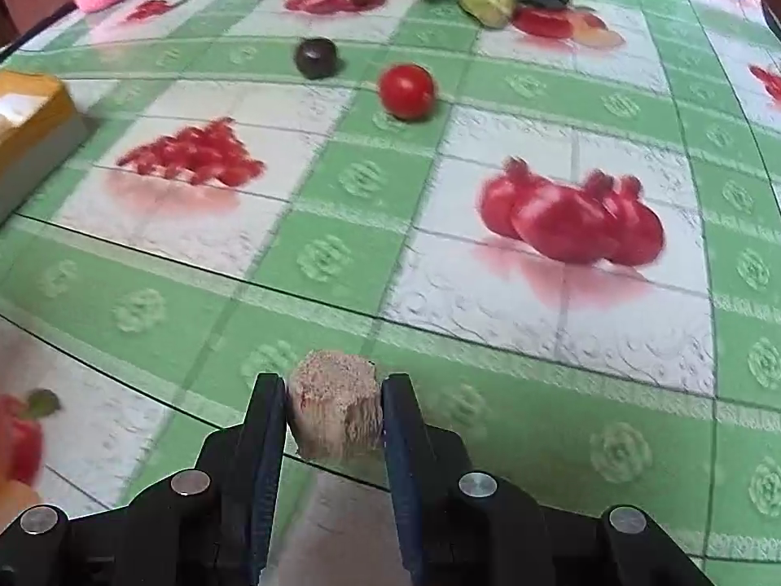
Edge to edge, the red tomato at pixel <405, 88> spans 3.0 cm.
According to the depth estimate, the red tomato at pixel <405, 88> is 23.9 cm from the camera.
